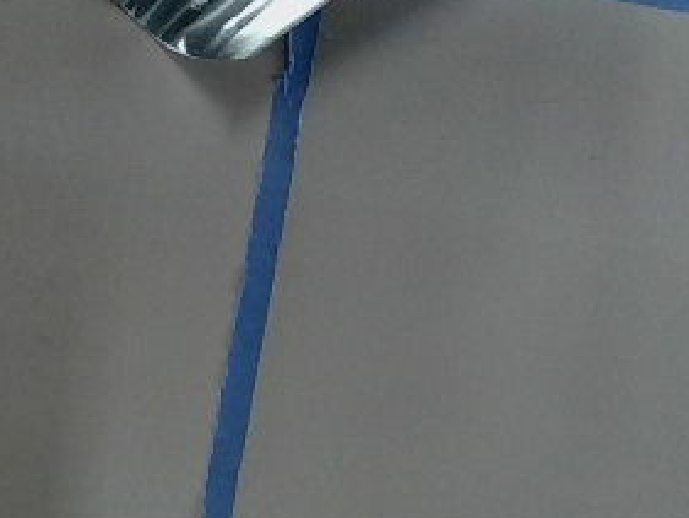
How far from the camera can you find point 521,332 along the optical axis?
1.185ft

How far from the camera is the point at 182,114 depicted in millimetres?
349

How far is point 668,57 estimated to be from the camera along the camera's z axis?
0.362m

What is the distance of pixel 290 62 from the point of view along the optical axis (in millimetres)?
351

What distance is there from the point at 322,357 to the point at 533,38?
4.66 inches

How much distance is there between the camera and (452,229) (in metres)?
0.358

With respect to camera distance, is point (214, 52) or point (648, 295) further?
point (648, 295)

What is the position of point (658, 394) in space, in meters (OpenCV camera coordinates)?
(0.097, 0.042, 0.366)

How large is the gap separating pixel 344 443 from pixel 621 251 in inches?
4.12

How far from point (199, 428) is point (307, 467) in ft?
0.118

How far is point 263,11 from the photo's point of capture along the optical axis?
330mm

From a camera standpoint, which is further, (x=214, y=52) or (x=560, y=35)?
(x=560, y=35)

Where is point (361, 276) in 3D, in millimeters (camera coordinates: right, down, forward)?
(5, 5, 356)

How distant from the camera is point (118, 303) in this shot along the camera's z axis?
0.349 meters

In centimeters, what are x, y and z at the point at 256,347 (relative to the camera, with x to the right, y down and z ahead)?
(-2.8, 2.8, 35.4)

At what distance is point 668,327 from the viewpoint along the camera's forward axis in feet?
1.199

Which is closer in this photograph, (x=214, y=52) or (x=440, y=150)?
(x=214, y=52)

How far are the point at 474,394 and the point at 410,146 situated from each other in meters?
0.080

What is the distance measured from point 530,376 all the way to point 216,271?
0.339ft

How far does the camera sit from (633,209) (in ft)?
1.191
